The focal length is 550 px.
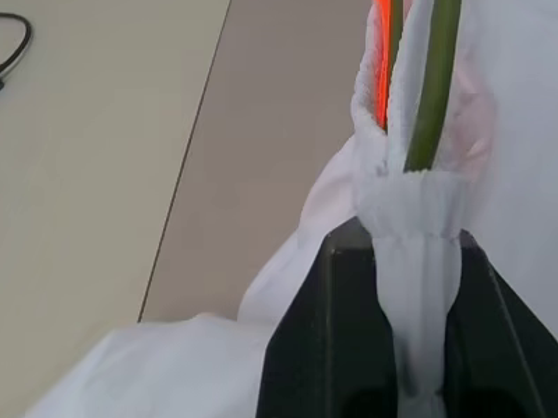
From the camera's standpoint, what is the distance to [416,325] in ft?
0.21

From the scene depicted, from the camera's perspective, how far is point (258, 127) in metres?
0.34

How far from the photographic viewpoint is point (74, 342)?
31.0 cm

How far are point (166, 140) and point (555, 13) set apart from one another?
24.4 cm

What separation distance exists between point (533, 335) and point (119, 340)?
9.62 inches

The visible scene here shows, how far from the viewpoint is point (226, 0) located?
1.376ft

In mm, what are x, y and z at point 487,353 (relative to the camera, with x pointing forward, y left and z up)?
(59, -23, -16)

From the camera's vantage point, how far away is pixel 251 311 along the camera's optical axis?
0.26 m

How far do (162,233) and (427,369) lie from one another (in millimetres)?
278

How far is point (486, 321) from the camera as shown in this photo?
0.06 m

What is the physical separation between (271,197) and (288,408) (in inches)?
9.93

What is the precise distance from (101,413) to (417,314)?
23.1cm

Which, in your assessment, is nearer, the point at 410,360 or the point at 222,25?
the point at 410,360

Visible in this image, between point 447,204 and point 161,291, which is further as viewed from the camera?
point 161,291

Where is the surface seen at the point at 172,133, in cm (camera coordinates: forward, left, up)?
(36.9, 6.9, 5.0)

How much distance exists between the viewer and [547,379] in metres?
0.06

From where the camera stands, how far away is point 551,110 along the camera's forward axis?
257 millimetres

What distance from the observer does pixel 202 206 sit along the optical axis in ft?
1.07

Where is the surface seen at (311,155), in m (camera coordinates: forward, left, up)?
(0.310, -0.019, 0.030)

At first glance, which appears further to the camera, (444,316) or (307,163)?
(307,163)

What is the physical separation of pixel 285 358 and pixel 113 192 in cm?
31.9
